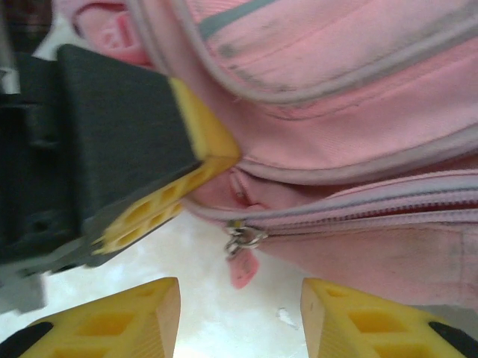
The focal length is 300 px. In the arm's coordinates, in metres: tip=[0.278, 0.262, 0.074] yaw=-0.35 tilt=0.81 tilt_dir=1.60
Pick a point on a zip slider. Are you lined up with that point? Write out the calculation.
Zip slider: at (246, 238)
Spot straight below the gripper: (284, 283)
Gap right in the picture ≈ 0.001 m
Gap up in the picture ≈ 0.017 m
Picture right, in the arm's axes = (cos(yaw), sin(yaw)) = (cos(-0.35), sin(-0.35)) = (0.939, -0.343)
Picture up, in the arm's axes = (-sin(yaw), cos(yaw)) = (0.343, 0.939)
Move = gap right × picture right + gap up × picture up = 0.001 × (0.939, -0.343) + 0.017 × (0.343, 0.939) = (0.007, 0.016) m
Target = tip + move = (0.278, 0.262) + (0.007, 0.016) = (0.285, 0.278) m
Distance to move = √(0.007² + 0.016²) = 0.017 m
Lined up (within 0.02 m)? 0.017 < 0.02, so yes
